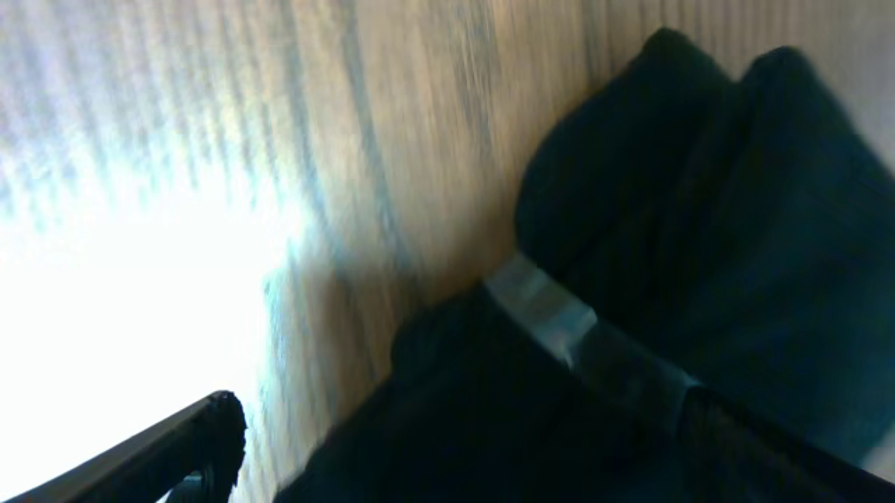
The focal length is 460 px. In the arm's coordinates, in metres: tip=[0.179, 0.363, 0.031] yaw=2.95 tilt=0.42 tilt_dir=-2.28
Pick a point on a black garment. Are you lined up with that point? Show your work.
Black garment: pixel (706, 215)
Where the gripper would land: (439, 399)
Offset right in the picture ≈ 0.058 m
Offset up in the picture ≈ 0.041 m
Picture right, in the arm's axes = (cos(yaw), sin(yaw)) = (cos(2.95), sin(2.95)) = (-0.982, 0.190)
Picture up, in the arm's axes = (-sin(yaw), cos(yaw)) = (-0.190, -0.982)
Move = offset right × picture right + offset up × picture up = 0.058 × (-0.982, 0.190) + 0.041 × (-0.190, -0.982) = (-0.065, -0.029) m
New position = tip + move = (0.179, 0.363) + (-0.065, -0.029) = (0.114, 0.334) m
Length of the move = √((-0.065)² + (-0.029)²) = 0.071 m
Lined up (within 0.02 m)? 0.071 ≥ 0.02, so no
